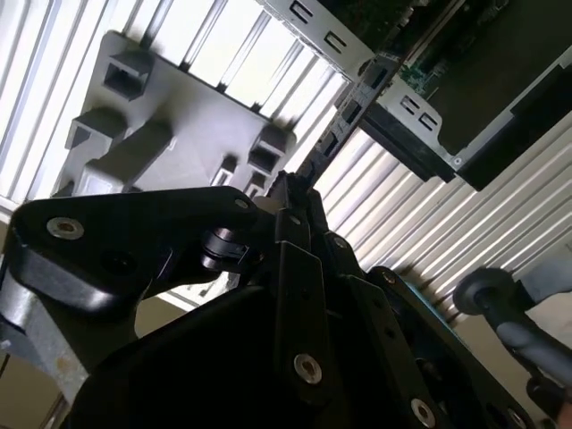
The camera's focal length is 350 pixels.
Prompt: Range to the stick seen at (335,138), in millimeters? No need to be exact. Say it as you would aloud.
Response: one hundred fifty millimetres

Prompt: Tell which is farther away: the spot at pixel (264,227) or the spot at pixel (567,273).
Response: the spot at pixel (567,273)

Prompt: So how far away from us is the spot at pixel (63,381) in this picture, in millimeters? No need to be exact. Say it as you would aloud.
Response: sixty-two millimetres

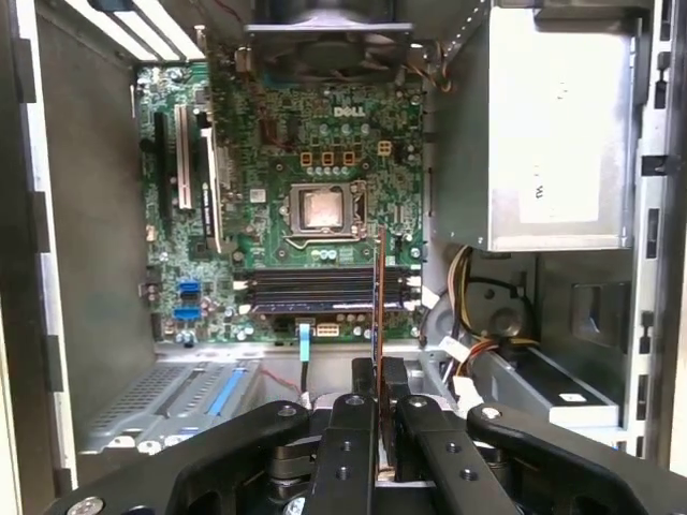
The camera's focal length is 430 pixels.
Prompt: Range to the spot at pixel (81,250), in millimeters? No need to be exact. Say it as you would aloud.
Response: two hundred eighty-five millimetres

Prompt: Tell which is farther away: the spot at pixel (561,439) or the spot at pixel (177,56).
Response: the spot at pixel (177,56)

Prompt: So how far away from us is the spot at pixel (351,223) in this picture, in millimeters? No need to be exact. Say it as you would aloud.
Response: three hundred seventy-one millimetres

